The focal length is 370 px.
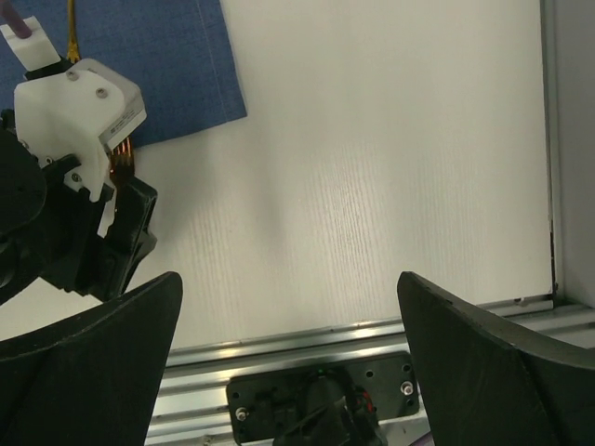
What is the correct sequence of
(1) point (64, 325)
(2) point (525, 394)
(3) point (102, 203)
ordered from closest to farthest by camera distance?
1. (2) point (525, 394)
2. (1) point (64, 325)
3. (3) point (102, 203)

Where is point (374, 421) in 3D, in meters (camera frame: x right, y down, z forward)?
(0.060, 0.152, 0.282)

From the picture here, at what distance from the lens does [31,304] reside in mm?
361

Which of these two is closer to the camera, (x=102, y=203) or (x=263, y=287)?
(x=102, y=203)

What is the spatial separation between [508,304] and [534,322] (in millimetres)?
34

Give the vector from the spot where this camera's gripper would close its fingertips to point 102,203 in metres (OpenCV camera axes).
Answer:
(-0.122, -0.035, 0.085)

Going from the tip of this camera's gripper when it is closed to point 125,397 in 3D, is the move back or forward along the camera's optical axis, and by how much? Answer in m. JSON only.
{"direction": "back", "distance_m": 0.049}

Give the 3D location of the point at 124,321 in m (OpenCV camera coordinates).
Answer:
(-0.047, 0.026, 0.098)

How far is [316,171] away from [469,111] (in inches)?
6.58

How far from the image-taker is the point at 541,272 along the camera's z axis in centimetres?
39.4

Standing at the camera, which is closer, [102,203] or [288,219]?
[102,203]

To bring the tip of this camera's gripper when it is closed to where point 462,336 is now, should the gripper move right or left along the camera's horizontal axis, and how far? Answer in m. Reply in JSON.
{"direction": "right", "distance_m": 0.046}

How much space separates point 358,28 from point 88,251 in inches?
12.03

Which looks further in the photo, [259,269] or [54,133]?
[259,269]

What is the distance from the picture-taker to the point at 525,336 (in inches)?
3.22

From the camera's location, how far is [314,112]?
1.165ft

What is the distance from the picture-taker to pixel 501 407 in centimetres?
7.5

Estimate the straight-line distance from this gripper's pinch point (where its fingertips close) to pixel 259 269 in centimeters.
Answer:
22.7

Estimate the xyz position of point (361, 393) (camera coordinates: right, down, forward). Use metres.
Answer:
(0.066, 0.173, 0.375)

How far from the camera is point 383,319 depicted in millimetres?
388

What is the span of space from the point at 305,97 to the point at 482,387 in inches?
12.46

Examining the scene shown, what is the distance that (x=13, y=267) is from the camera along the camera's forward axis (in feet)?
0.648

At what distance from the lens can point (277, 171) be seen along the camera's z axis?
1.182ft

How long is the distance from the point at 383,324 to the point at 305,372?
0.096 m

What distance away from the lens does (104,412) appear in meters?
0.089

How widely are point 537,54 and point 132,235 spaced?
0.416 meters

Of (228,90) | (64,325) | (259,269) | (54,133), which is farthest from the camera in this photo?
(259,269)
